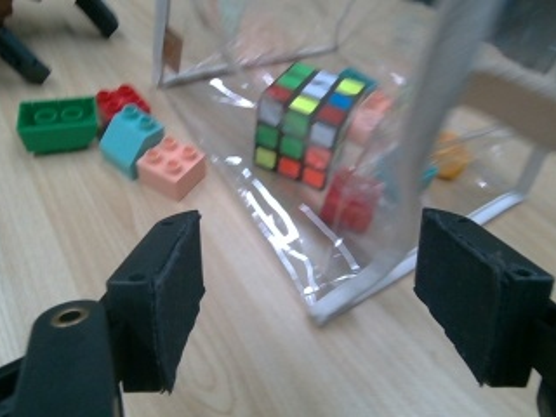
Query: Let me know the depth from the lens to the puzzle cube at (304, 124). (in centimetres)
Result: 23.4
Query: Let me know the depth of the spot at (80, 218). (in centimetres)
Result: 22.9
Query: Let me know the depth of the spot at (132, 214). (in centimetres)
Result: 23.6
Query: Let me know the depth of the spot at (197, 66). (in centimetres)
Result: 35.2
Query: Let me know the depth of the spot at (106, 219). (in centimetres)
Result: 23.1
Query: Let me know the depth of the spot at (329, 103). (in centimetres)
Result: 23.9
